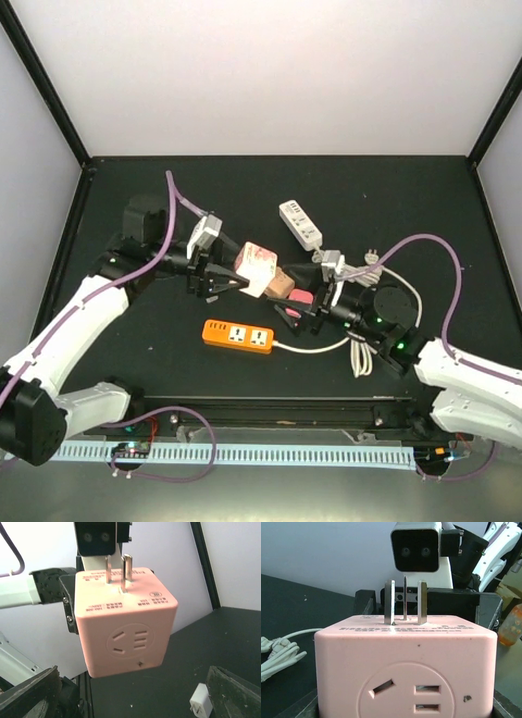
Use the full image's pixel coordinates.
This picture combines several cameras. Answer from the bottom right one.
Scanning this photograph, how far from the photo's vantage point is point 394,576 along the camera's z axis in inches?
29.85

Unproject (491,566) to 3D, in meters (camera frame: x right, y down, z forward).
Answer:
(0.190, -0.102, 0.378)

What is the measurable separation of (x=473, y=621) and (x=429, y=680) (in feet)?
0.48

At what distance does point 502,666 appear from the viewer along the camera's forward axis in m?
0.66

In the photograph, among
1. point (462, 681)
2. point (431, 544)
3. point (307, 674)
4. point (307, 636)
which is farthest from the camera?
point (307, 636)

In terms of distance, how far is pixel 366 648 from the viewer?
6.4cm

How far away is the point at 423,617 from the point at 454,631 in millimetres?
20

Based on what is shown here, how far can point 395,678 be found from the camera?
0.211 ft

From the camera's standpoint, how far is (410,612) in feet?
0.73

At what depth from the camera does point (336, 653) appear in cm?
6.5

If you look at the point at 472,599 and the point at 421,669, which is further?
the point at 472,599

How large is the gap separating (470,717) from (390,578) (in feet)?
2.36

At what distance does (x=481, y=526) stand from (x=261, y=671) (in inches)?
27.65

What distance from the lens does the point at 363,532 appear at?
0.67 m

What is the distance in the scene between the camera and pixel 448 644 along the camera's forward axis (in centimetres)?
6.3

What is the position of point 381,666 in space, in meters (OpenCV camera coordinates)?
(-0.003, 0.014, 0.064)

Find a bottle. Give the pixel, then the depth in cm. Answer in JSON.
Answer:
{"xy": [517, 623], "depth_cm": 70.5}

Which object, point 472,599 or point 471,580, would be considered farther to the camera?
point 471,580
